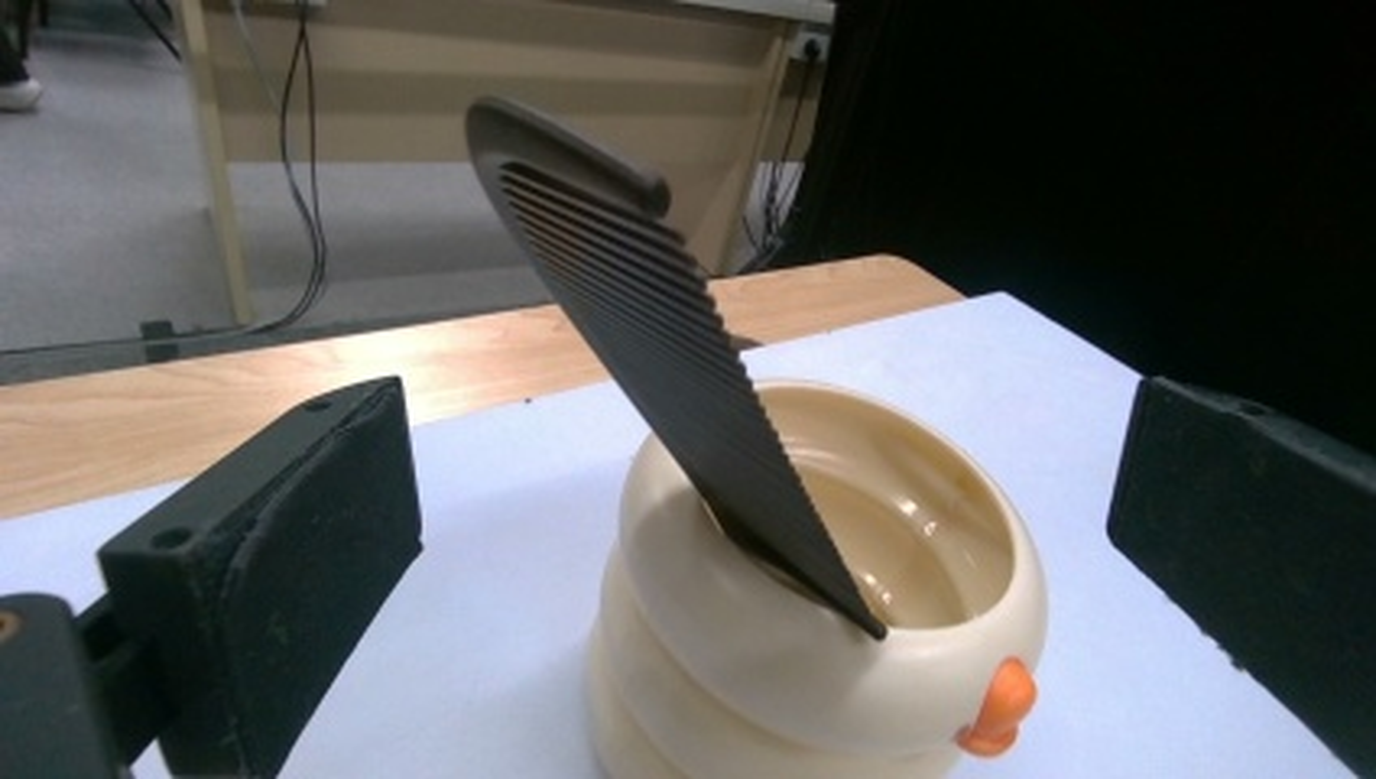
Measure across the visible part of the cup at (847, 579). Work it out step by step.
Actual span: about 10.3 cm
Endpoints: (605, 579), (1043, 579)
Span in pixels = 1043 - 605 = 438 px
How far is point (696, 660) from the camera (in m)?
0.144
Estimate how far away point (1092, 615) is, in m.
0.286
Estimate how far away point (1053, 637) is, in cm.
27.3
